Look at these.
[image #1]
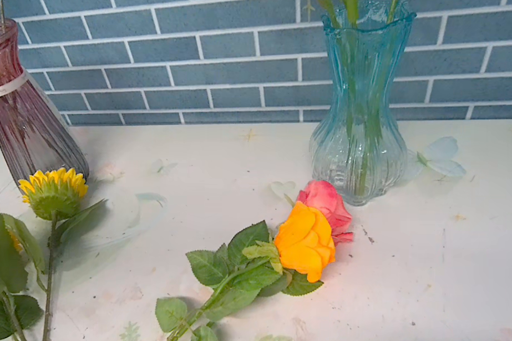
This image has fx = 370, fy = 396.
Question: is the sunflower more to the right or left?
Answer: Left.

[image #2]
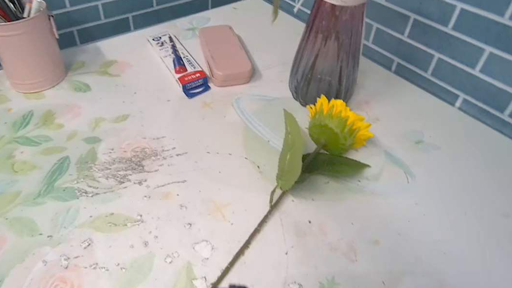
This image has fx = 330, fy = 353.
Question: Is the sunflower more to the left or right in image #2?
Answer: Right.

